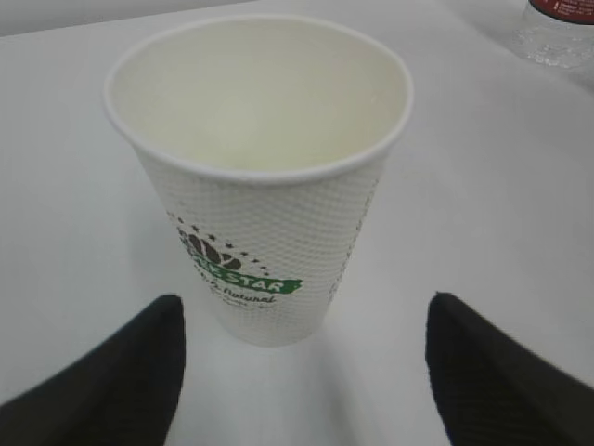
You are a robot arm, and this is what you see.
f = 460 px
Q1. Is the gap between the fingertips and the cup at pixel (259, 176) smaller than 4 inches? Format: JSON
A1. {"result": true}

